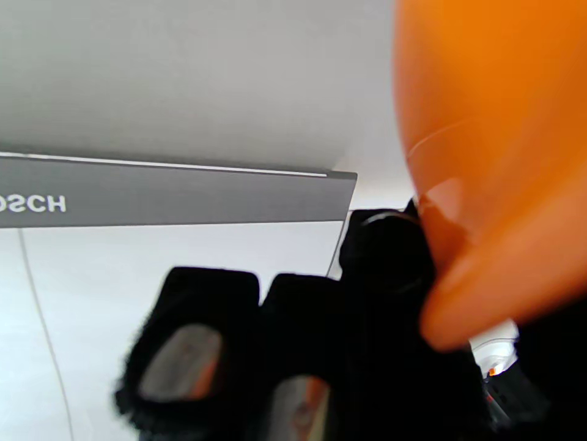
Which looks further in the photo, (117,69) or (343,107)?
(343,107)

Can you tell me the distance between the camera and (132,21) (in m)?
0.21

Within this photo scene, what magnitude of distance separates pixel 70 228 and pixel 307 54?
0.21m

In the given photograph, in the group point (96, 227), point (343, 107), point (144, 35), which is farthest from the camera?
point (343, 107)

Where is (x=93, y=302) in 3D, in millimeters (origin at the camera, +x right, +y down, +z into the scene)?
(-159, 66, 290)

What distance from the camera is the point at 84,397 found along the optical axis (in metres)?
0.35

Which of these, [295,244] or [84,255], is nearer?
[84,255]

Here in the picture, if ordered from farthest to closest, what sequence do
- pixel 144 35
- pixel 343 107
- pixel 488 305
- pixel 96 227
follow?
pixel 343 107, pixel 96 227, pixel 144 35, pixel 488 305

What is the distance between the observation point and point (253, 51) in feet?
0.78

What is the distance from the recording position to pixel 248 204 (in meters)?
0.30

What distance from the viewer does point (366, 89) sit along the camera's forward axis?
0.29 m

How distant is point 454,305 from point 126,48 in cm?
23.2

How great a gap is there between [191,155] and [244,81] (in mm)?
68

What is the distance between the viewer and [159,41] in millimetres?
216

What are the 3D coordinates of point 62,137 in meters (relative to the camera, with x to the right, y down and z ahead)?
(-0.143, -0.052, 0.226)

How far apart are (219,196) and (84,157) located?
0.312ft

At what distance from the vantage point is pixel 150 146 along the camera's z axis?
0.25 metres

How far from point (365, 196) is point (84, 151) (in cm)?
25.1

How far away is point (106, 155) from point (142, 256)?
0.277ft

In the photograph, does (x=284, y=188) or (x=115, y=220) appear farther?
(x=284, y=188)

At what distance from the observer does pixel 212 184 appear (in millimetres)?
280

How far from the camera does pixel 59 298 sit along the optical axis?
275 millimetres

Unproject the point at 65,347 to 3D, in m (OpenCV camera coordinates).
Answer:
(-0.192, 0.108, 0.308)
